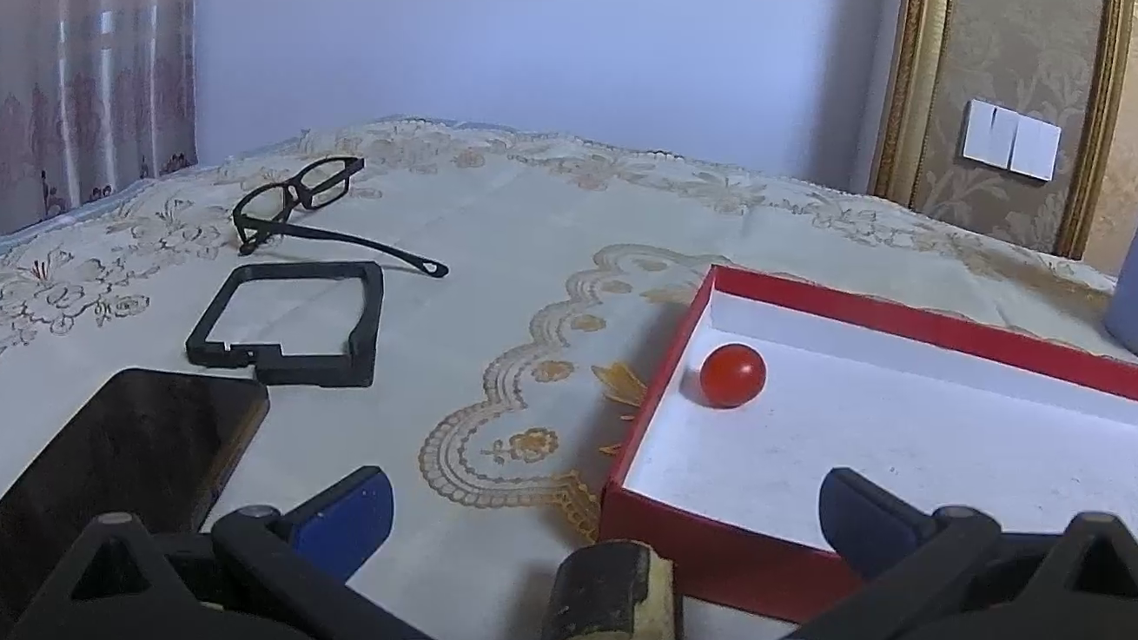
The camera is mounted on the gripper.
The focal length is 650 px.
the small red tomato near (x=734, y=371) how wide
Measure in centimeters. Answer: 2.8 cm
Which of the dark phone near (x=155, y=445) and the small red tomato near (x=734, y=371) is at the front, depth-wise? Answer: the dark phone
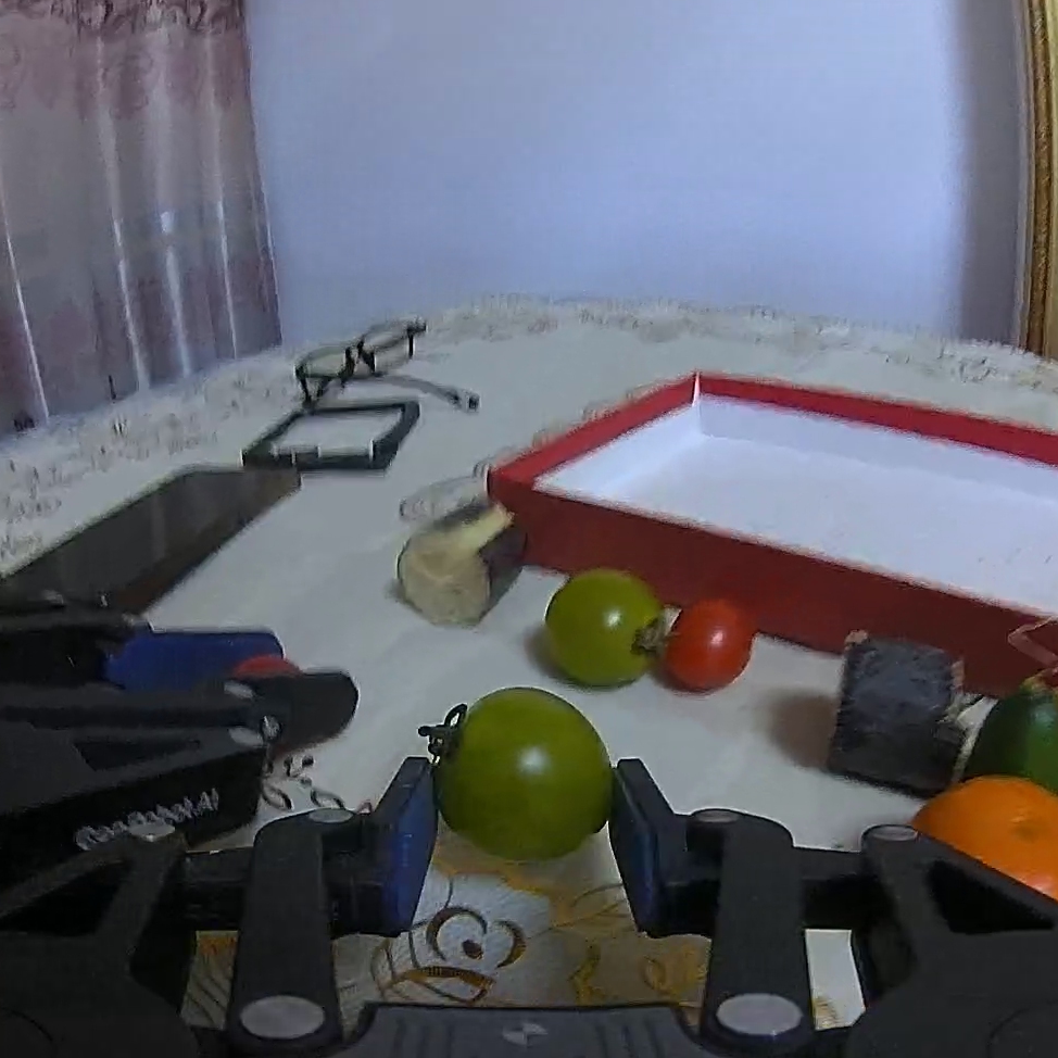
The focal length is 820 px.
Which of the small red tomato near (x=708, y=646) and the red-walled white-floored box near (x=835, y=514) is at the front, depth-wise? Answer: the small red tomato
